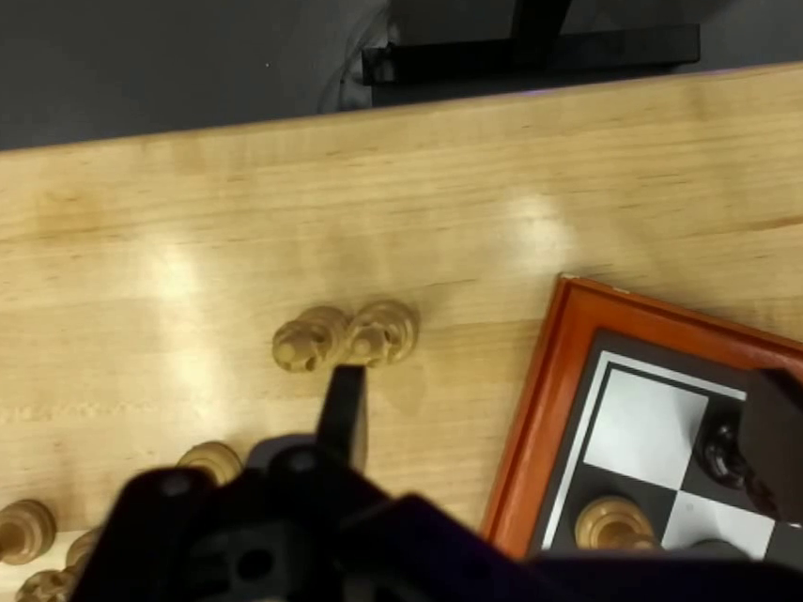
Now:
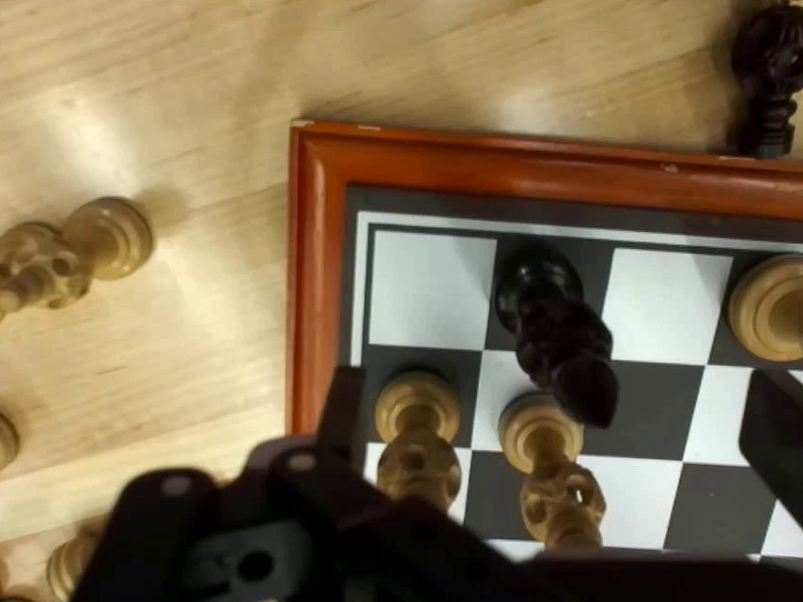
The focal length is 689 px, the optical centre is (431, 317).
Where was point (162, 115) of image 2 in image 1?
[457, 250]
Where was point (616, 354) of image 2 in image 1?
hidden
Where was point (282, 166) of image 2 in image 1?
[539, 306]
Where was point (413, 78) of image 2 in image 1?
[655, 263]
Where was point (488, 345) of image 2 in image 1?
[684, 487]
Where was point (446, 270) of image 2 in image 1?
[662, 413]
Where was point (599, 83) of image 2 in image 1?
[800, 297]
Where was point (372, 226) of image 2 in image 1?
[610, 365]
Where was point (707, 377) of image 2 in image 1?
out of view
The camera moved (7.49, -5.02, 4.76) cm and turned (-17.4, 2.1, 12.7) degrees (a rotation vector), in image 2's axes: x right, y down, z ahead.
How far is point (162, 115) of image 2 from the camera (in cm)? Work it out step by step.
Same point in image 1: (457, 250)
Lens distortion: small
Corrected for the turn = (457, 250) rotated by (17.4, -2.1, -12.7) degrees = (392, 25)
Disparity in x = 392 - 162 = 230 px
Pixels from centre = 392 - 431 = -39 px
Depth = (focal length · move right - pixels from centre · move ahead) / disparity = (689 · 7.49 - (-39) · 4.76) / 230 = (5160.61 - (-185.64)) / 230 = 5346.25 / 230 = 23.2 cm
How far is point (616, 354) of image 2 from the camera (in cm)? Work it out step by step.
Same point in image 1: hidden, so can't triangulate
Depth by eye ≈ 24.1 cm
